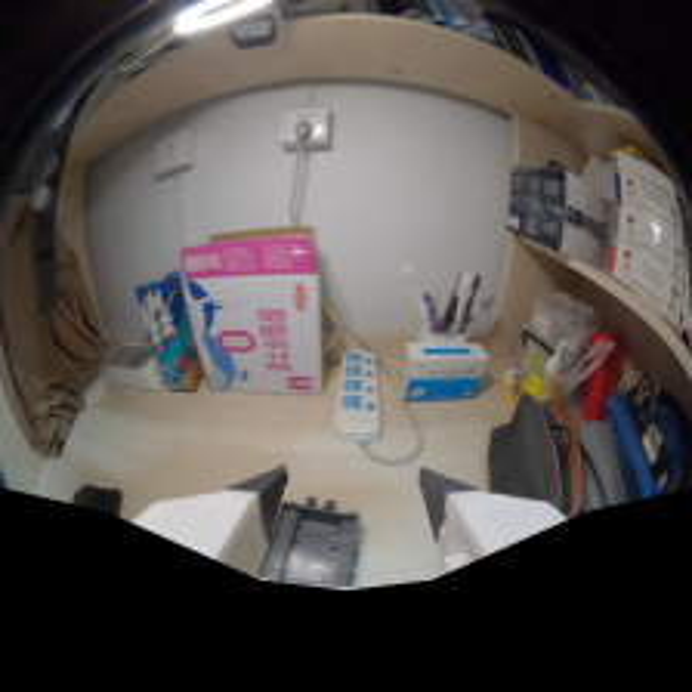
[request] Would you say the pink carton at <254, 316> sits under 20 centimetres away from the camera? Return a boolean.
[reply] False
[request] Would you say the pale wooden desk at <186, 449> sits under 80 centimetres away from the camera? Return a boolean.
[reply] True
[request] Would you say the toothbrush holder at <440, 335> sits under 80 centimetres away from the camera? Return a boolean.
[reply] True
